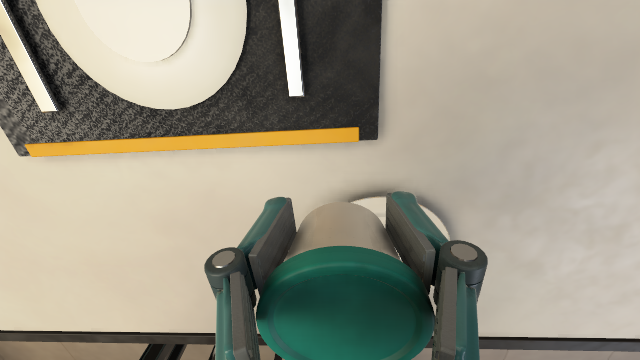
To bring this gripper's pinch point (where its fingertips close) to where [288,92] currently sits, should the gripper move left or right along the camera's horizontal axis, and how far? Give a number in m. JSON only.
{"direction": "left", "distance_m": 0.040}

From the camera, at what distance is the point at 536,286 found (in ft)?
1.206

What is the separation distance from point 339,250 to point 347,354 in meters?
0.056

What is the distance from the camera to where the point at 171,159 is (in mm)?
311

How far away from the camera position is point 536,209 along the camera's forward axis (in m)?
0.313

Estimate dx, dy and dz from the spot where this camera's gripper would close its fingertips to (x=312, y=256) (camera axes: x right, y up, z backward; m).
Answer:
(-0.013, -0.005, 0.040)

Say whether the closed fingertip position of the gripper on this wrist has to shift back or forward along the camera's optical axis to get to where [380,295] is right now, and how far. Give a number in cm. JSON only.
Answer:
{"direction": "back", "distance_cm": 3.8}

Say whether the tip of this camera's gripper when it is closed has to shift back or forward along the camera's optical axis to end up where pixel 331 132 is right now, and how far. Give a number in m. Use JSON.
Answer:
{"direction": "forward", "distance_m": 0.140}

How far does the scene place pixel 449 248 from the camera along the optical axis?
0.094 m

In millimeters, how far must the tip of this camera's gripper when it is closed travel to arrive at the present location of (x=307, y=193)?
189

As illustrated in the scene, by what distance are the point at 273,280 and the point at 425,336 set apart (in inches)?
2.50

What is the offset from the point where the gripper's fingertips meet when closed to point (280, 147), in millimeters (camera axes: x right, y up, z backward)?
(-54, 59, -162)

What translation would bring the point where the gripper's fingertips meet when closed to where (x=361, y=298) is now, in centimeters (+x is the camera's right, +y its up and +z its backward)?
(0.5, -2.1, 3.6)

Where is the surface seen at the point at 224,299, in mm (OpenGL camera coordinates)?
(-31, -38, -85)

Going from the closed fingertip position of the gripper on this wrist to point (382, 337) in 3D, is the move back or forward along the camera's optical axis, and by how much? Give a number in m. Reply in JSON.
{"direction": "back", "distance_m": 0.026}

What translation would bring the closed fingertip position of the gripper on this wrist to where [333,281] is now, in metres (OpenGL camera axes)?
(-0.005, -0.014, 0.040)

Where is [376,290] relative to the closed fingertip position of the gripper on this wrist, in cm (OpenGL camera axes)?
(1.0, -1.7, 3.9)

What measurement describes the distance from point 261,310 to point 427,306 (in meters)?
0.062

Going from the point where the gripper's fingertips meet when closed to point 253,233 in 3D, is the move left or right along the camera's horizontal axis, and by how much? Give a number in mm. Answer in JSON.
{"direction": "left", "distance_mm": 39}

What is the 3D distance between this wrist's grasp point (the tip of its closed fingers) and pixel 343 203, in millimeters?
11
